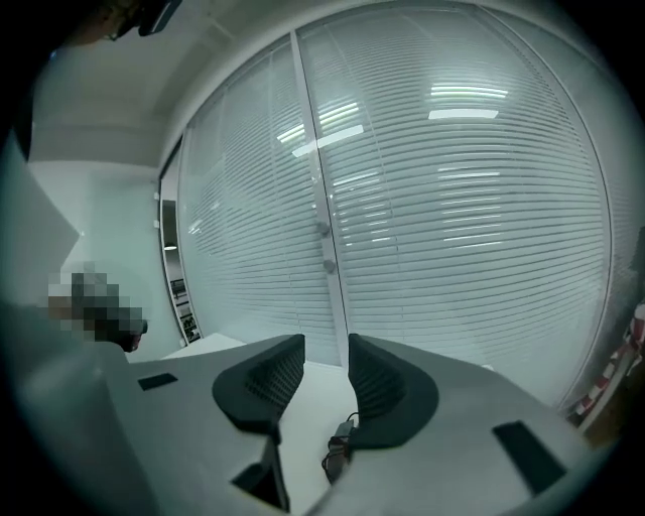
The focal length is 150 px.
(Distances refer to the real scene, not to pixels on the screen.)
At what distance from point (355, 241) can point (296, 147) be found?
1.301ft

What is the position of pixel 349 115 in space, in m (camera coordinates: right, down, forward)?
(0.084, -0.459, 0.386)

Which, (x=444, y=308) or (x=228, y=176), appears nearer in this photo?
(x=444, y=308)

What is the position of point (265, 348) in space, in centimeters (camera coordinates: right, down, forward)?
(-3.2, 5.1, 7.4)

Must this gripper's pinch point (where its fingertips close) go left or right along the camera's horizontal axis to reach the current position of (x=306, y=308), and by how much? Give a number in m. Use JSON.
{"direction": "left", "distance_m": 0.051}

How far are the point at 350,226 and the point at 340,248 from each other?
0.070m

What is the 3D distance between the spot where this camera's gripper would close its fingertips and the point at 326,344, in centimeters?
47.5

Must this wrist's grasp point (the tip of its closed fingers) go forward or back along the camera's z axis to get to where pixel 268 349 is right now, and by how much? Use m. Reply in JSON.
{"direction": "back", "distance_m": 0.033}

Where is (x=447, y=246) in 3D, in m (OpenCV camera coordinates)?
(0.324, -0.026, 0.330)

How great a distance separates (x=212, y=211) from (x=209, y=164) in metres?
0.321

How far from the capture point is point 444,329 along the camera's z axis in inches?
13.48

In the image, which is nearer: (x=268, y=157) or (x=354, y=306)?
(x=354, y=306)

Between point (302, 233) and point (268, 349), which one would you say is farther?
point (302, 233)

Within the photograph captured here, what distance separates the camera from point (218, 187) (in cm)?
67.6

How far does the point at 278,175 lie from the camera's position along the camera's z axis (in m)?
0.515

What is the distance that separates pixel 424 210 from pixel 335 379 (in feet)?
1.875

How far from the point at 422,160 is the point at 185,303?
2.954 metres

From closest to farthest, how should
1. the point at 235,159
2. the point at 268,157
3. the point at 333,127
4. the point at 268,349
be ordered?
1. the point at 268,349
2. the point at 333,127
3. the point at 268,157
4. the point at 235,159

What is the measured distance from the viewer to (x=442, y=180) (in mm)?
316

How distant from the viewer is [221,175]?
0.662m

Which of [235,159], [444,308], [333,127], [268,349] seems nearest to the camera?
[268,349]

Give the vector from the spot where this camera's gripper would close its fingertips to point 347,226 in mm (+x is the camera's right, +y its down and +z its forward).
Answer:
(75, -139, 320)

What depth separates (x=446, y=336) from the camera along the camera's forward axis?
34.0 cm

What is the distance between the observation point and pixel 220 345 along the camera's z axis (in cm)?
65.0

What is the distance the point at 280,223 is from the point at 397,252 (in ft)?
1.309

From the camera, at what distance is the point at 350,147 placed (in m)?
0.401

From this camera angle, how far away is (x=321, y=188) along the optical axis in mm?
451
